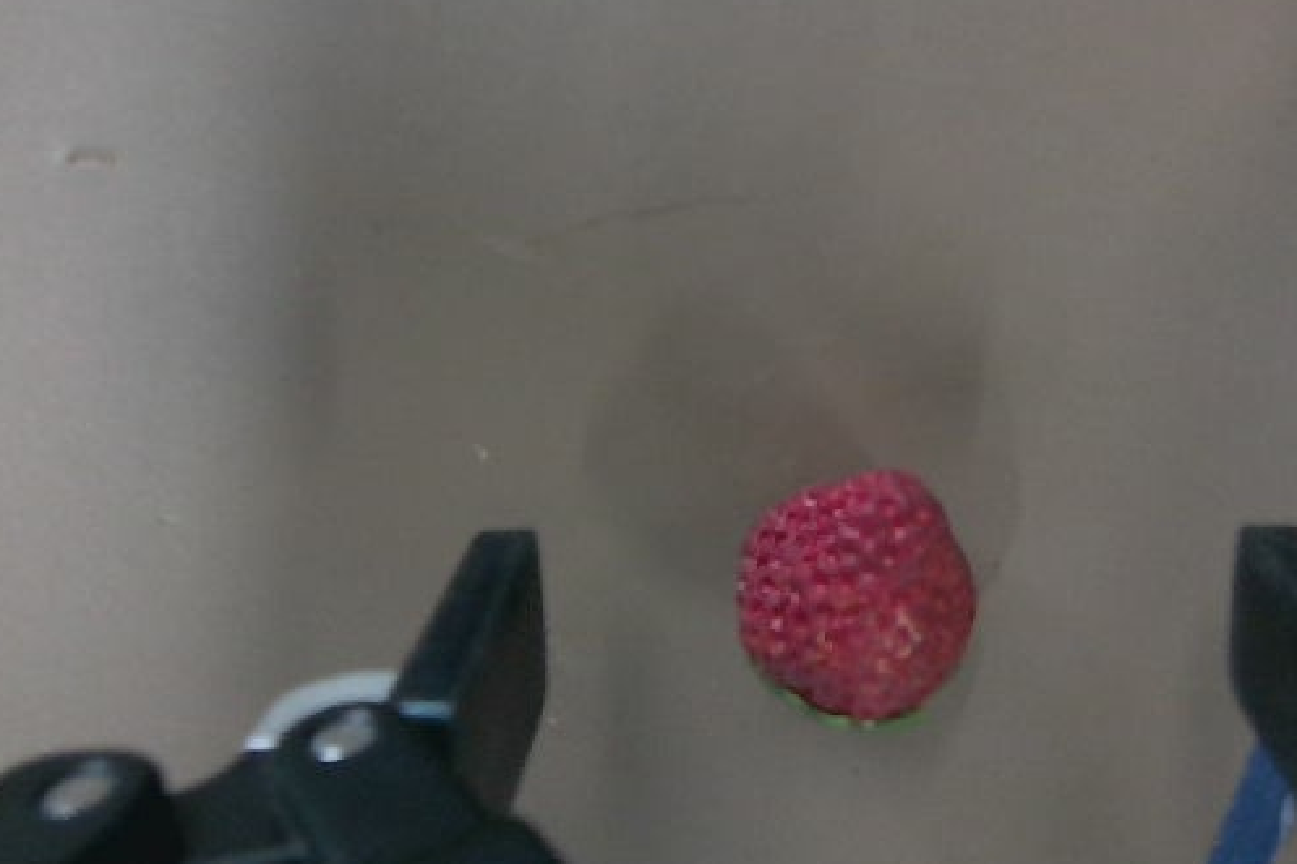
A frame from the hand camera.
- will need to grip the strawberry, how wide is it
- The strawberry: about 3.1 cm.
